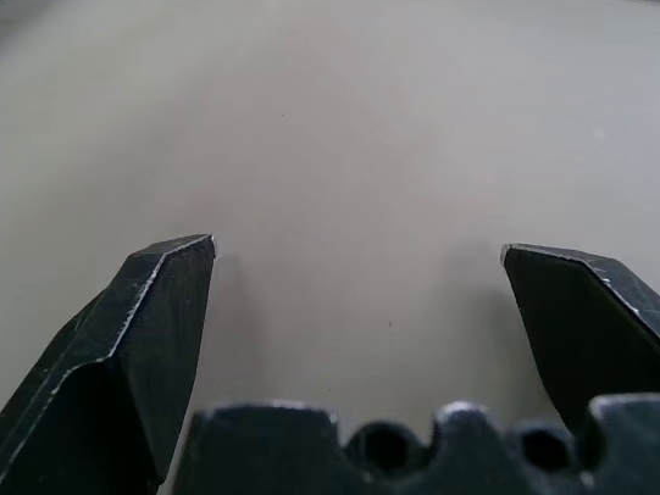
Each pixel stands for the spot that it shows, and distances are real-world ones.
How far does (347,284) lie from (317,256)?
0.033 ft

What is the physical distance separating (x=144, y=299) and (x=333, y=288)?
5.0cm

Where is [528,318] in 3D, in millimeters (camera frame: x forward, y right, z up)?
(91, 37, -13)

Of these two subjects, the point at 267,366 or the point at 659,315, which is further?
the point at 267,366

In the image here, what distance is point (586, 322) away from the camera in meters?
0.074

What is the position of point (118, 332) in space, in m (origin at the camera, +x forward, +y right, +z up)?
(0.060, -0.027, -0.011)

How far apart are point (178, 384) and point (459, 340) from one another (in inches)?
2.22

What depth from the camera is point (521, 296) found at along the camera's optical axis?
9.2 cm

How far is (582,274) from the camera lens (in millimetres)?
75

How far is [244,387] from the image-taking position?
0.096 m

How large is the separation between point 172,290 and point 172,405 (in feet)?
0.057

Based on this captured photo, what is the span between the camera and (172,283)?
0.076 meters

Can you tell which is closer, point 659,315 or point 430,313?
point 659,315

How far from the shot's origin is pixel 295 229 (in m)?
0.118

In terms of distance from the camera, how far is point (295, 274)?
0.111m

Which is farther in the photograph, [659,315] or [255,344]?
[255,344]

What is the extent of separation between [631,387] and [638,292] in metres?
0.014

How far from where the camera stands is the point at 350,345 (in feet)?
0.331

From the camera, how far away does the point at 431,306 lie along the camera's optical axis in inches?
4.16

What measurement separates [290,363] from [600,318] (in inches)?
2.23

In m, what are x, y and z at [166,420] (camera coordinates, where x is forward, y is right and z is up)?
(0.070, -0.024, -0.025)
